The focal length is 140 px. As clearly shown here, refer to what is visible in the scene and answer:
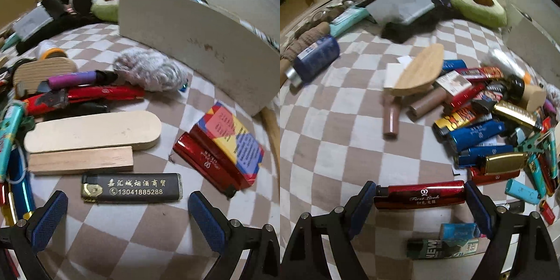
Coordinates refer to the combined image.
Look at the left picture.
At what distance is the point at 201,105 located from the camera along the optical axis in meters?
0.17

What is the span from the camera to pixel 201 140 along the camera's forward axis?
128 millimetres

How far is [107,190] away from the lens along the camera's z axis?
0.329 ft

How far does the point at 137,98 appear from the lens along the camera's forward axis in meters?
0.15

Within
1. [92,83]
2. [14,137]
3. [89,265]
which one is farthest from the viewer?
[92,83]

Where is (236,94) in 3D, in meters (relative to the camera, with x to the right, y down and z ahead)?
(0.149, -0.072, 0.181)

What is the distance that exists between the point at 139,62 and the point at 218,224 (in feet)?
0.50

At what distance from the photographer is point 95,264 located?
3.03 inches

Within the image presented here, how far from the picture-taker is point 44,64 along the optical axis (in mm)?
127

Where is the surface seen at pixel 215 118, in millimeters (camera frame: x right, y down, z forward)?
(78, -24, 136)

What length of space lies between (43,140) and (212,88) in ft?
0.74

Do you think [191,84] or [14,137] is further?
[191,84]

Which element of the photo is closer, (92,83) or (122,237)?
(122,237)

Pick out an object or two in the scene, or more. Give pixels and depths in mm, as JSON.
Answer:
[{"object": "black lighter", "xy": [132, 188], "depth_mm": 103}, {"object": "bench", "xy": [127, 242], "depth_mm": 90}]

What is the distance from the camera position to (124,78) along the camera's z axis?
0.15 m

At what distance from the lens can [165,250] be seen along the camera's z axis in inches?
3.48

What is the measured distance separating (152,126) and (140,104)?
4.1 cm

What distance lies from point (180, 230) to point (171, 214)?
0.64 inches
